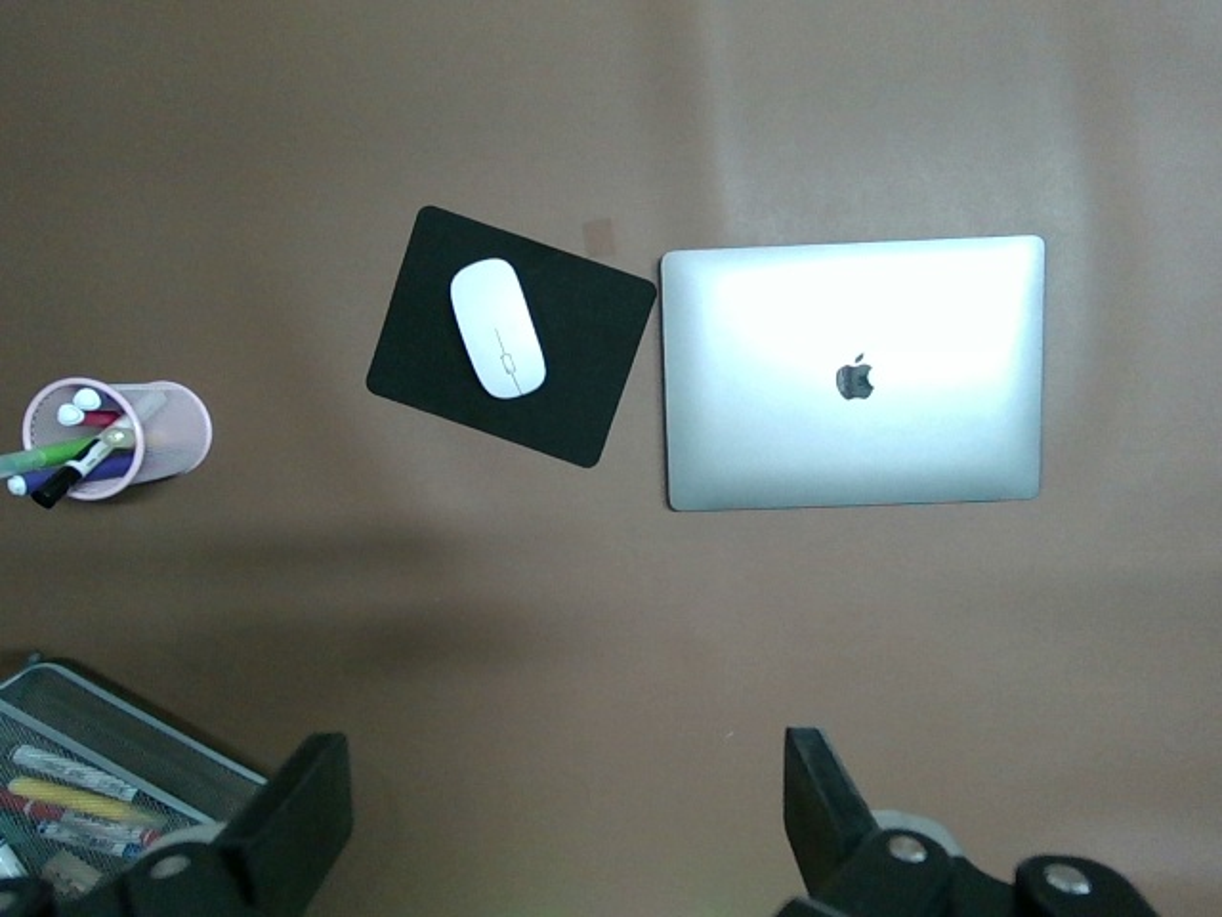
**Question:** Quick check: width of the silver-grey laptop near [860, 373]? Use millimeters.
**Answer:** 208 millimeters.

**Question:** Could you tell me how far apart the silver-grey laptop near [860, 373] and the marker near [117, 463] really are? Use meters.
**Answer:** 0.580 meters.

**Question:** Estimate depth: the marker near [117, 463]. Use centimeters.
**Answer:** 55.4 centimeters.

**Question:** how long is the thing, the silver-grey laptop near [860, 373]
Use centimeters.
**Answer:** 30.2 centimeters.

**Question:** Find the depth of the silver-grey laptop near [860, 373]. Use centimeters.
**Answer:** 59.7 centimeters.

